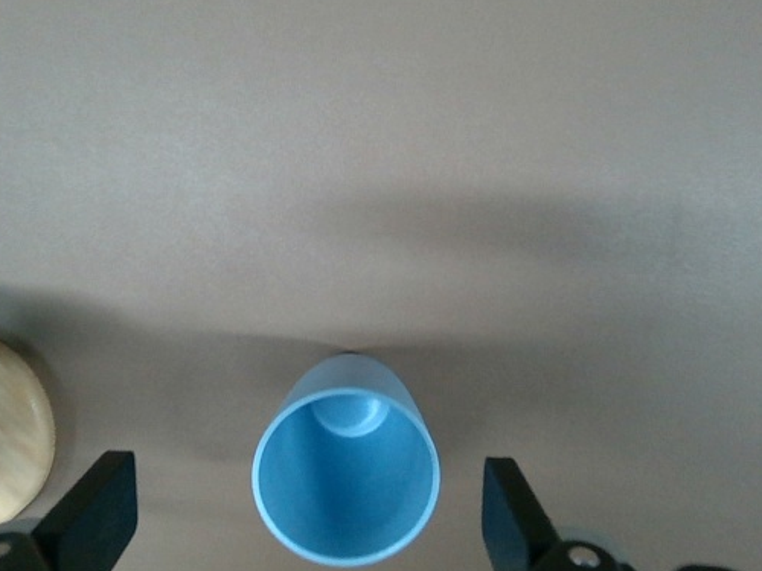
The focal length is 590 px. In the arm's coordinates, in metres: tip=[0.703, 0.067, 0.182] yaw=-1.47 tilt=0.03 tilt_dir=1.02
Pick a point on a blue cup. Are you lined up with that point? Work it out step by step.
Blue cup: at (345, 472)
Spot straight below the gripper: (331, 389)
Offset right in the picture ≈ 0.003 m
Offset up in the picture ≈ -0.060 m
Picture right, in the arm's axes = (cos(yaw), sin(yaw)) = (cos(-1.47), sin(-1.47)) = (0.101, -0.995)
Picture up, in the arm's axes = (-sin(yaw), cos(yaw)) = (0.995, 0.101)
Move = offset right × picture right + offset up × picture up = 0.003 × (0.101, -0.995) + (-0.060) × (0.995, 0.101) = (-0.059, -0.009) m
Goal = tip + move = (0.703, 0.067) + (-0.059, -0.009) = (0.644, 0.058) m
Length of the move = √((-0.059)² + (-0.009)²) = 0.060 m
Lined up (within 0.02 m)? 0.060 ≥ 0.02, so no
